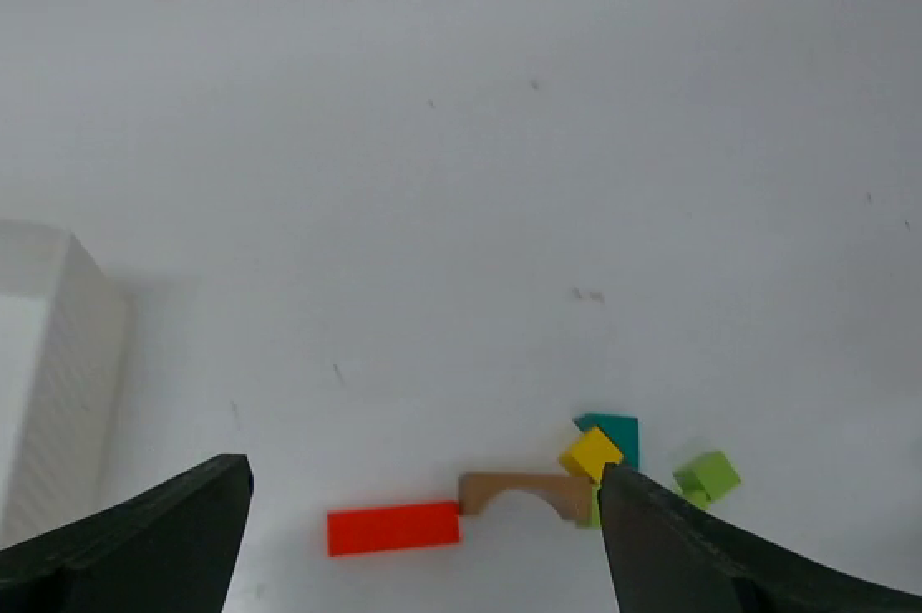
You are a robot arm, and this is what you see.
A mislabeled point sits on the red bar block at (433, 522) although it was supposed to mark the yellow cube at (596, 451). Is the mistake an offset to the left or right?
left
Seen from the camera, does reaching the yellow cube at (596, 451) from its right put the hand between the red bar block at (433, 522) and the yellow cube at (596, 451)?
no
